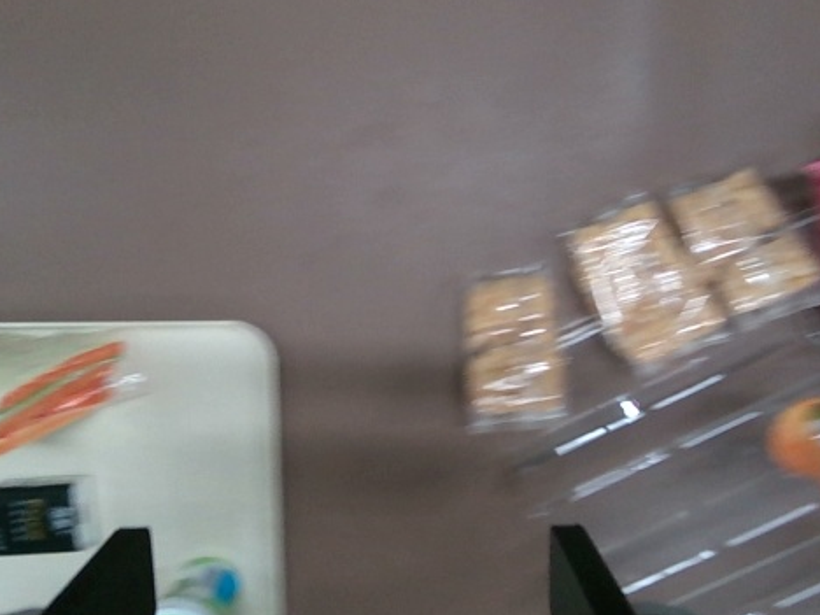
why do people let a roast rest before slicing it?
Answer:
resting helps the meat hold on to its juices so it stays moist when it's cut.
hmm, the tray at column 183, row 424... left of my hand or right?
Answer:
left
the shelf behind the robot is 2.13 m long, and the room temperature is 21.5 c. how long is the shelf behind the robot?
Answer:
the shelf behind the robot is 2.13 m long.
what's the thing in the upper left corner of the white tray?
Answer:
it's a clear plastic package with orange sticks in it that look like carrots.
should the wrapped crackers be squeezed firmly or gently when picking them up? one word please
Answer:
gently
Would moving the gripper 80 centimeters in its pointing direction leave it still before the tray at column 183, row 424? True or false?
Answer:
False
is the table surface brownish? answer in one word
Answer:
yes
